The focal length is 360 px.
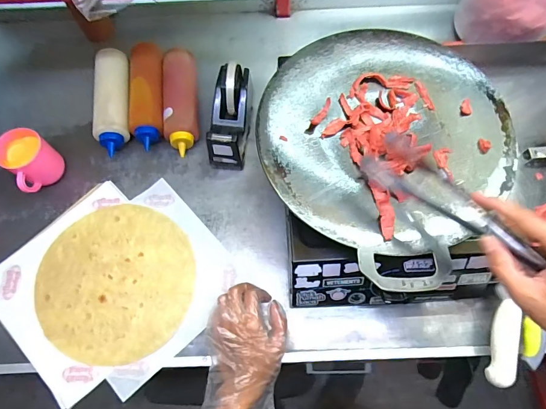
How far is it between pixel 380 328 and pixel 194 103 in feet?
1.607

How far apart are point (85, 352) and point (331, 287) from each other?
38.2cm

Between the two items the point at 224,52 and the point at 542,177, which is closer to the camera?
the point at 542,177

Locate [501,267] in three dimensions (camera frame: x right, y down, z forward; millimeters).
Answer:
(216, 60, 342)

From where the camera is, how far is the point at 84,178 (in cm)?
64.6

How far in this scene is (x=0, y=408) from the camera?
124.1cm

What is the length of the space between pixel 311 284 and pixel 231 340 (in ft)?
0.441

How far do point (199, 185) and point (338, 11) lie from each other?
48.1 cm

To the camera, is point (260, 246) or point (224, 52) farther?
point (224, 52)

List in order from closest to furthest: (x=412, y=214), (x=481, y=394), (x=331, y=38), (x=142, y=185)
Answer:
(x=412, y=214)
(x=331, y=38)
(x=142, y=185)
(x=481, y=394)

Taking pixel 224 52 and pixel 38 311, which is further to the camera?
pixel 224 52

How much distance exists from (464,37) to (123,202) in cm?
70.5

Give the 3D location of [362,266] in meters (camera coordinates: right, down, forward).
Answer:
(0.103, 0.072, 0.417)

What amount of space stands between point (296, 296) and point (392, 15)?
62.6cm

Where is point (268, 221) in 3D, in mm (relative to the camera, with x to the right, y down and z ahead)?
(-7, 29, 608)

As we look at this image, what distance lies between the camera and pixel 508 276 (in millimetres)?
336

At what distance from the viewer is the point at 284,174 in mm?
466

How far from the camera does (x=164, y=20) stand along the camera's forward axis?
0.830 m

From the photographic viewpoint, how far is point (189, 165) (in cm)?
64.6

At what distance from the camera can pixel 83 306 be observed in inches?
21.87

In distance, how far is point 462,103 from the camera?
507 millimetres

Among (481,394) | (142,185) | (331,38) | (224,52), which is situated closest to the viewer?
(331,38)

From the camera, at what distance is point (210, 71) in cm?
71.4
